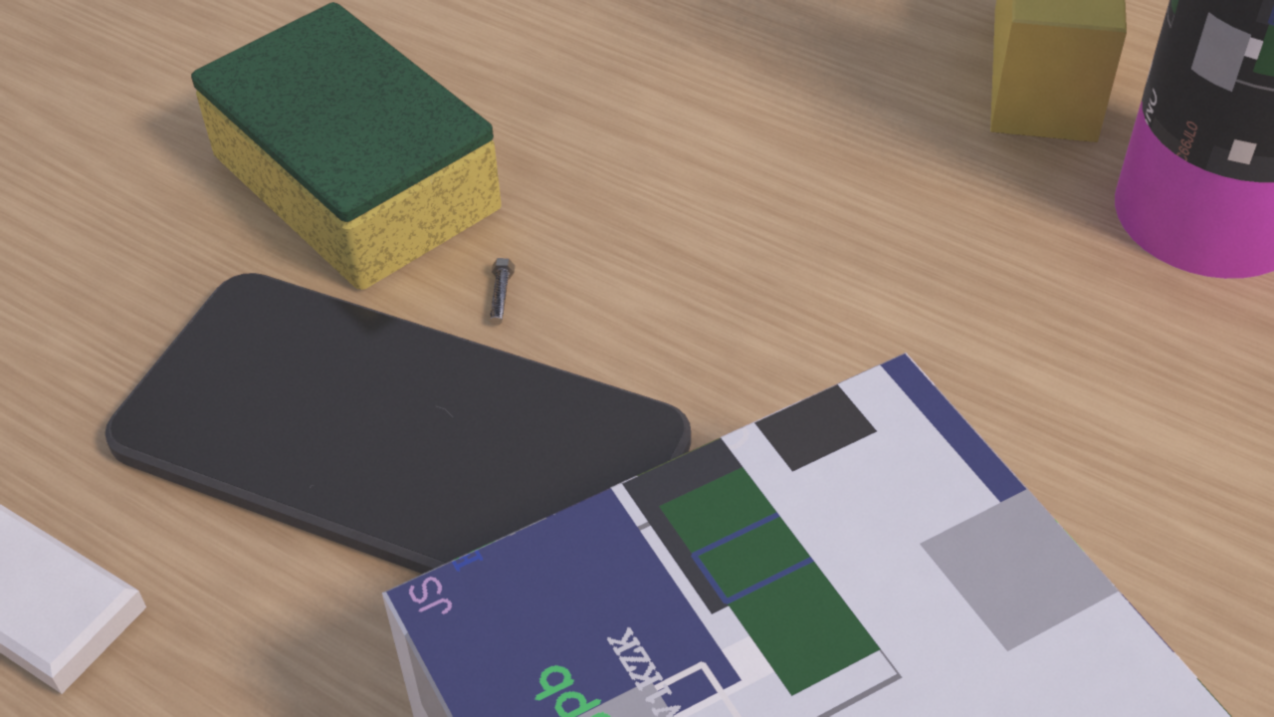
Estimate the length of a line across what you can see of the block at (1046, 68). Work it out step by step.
Physical size ≈ 3.8 cm
Opposite edges: (993, 66), (1116, 71)
Size in pixels = sqrt((1116 - 993)^2 + (71 - 66)^2) = 123 px
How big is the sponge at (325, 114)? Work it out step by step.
Physical size ≈ 9.4 cm
Opposite edges: (249, 43), (454, 234)
Size in pixels = sqrt((454 - 249)^2 + (234 - 43)^2) = 280 px
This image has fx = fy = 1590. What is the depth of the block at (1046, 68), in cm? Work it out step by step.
Depth = focal length * physical size / size in pixels = 1590 * 3.8 / 123 = 49.1 cm
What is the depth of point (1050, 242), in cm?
50.0
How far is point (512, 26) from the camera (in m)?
0.577
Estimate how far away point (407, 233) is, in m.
0.488
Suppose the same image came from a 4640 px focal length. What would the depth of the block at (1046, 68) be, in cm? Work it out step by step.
Depth = focal length * physical size / size in pixels = 4640 * 3.8 / 123 = 143.3 cm
